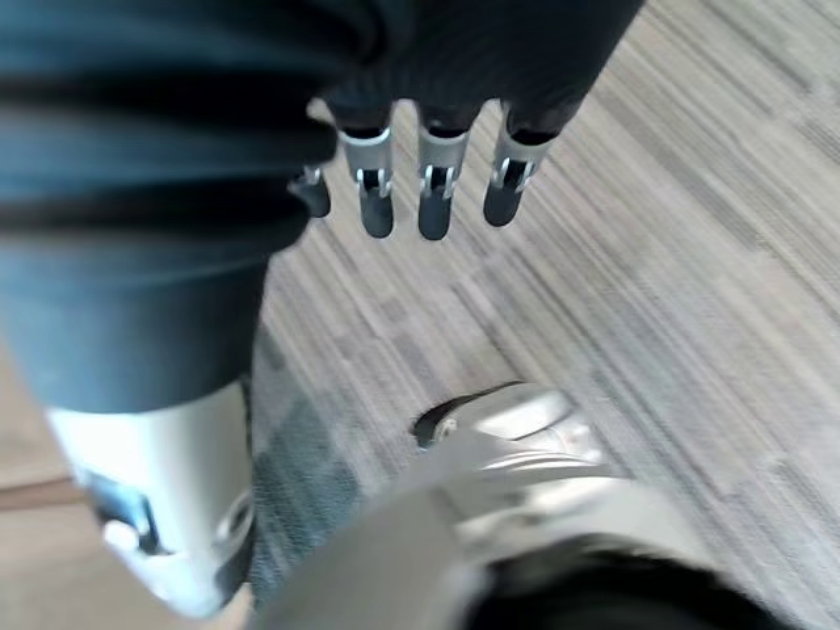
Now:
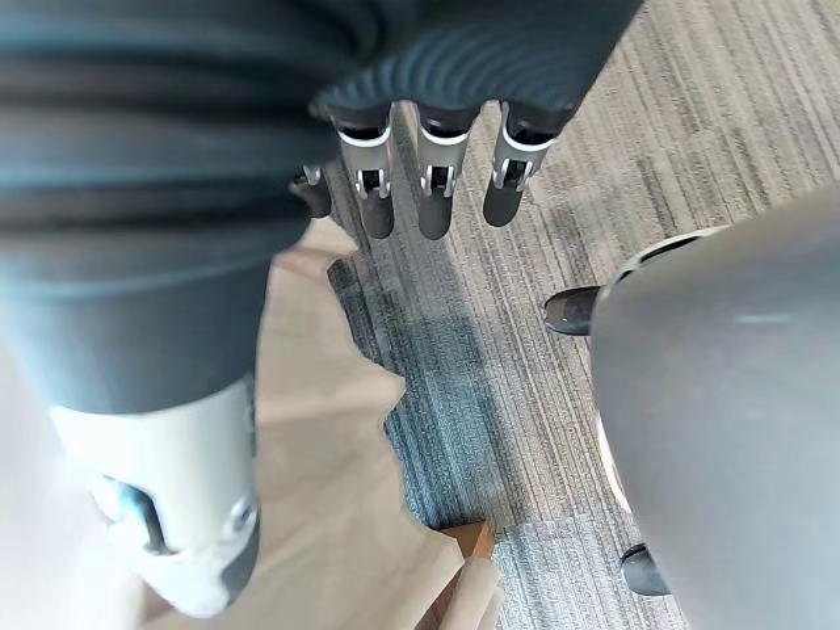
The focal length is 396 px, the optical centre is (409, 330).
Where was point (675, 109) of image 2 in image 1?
[465, 242]
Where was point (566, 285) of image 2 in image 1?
[422, 405]
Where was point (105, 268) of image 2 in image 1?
on the gripper
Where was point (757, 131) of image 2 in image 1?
[531, 248]
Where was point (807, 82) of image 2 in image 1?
[555, 204]
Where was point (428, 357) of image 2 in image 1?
[308, 514]
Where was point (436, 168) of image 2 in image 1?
on the gripper
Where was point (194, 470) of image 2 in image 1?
on the gripper
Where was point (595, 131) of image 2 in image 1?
[409, 269]
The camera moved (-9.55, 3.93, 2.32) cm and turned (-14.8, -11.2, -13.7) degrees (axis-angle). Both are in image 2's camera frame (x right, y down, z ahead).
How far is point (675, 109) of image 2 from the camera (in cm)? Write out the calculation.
Same point in image 1: (465, 242)
Lens distortion: small
Corrected for the turn = (465, 242) rotated by (14.8, 11.2, 13.7) degrees = (593, 147)
Shift in x = 593 − 675 = -82 px
Pixels from centre = 593 − 409 = 184 px
Depth = (focal length × move right − pixels from centre × move ahead) / shift = (396 × (-9.55) − 184 × 2.32) / (-82) = (-3781.8 − 426.88) / (-82) = -4208.68 / (-82) = 51.3 cm
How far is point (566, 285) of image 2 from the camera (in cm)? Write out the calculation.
Same point in image 1: (422, 405)
Lens distortion: small
Corrected for the turn = (422, 405) rotated by (14.8, 11.2, 13.7) degrees = (494, 313)
Shift in x = 494 − 566 = -72 px
Pixels from centre = 494 − 409 = 85 px
Depth = (focal length × move right − pixels from centre × move ahead) / shift = (396 × (-9.55) − 85 × 2.32) / (-72) = (-3781.8 − 197.2) / (-72) = -3979 / (-72) = 55.3 cm
